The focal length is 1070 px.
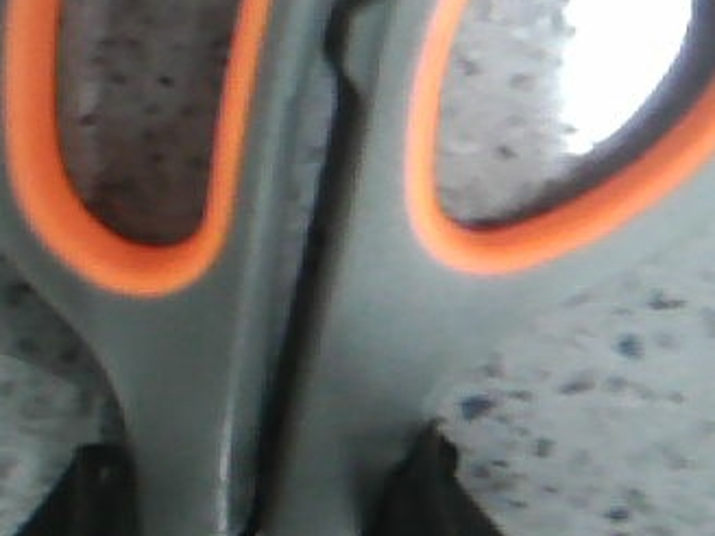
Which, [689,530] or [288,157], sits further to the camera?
[689,530]

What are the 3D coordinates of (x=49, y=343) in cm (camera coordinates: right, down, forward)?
(-3.6, 0.9, 12.4)

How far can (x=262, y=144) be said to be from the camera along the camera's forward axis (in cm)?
10.6

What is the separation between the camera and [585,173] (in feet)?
0.39

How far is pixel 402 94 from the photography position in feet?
0.34

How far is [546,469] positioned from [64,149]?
66mm

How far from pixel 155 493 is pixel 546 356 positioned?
46 mm

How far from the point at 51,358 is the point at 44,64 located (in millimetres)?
36

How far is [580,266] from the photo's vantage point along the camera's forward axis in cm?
11.5

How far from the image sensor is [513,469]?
0.13 metres

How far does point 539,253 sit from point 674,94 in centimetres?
2.2

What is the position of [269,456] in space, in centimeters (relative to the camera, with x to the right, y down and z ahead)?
(-1.0, 2.1, 12.0)

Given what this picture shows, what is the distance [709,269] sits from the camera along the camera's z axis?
12.1 centimetres

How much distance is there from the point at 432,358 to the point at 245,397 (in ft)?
0.07

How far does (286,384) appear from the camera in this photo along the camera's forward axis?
4.65 inches

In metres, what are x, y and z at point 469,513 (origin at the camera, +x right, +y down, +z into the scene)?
(0.010, 0.022, 0.101)

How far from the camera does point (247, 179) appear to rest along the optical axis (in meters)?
0.11

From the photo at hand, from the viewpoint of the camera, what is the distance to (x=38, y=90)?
107mm

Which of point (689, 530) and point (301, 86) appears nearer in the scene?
point (301, 86)

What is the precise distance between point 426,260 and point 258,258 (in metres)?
0.02
